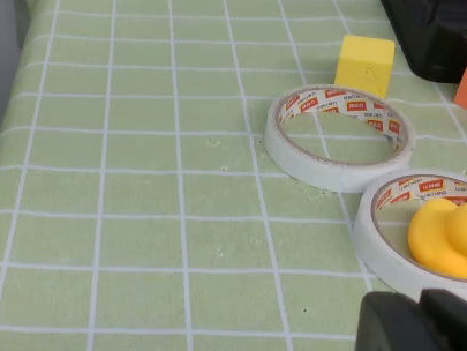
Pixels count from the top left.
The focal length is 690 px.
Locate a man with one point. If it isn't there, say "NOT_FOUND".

NOT_FOUND

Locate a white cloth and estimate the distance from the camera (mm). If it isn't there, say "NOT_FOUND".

NOT_FOUND

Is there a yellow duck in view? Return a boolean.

true

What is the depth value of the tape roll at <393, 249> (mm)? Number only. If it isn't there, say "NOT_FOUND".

369

